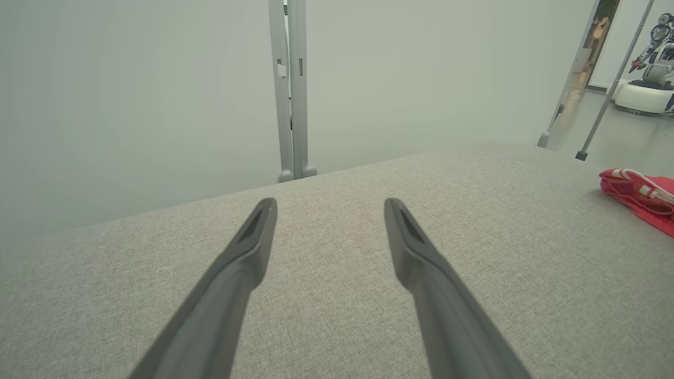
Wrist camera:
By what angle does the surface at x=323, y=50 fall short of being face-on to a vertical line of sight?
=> 89 degrees
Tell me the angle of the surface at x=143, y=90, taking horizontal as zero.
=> 90 degrees
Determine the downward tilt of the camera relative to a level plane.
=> 29 degrees
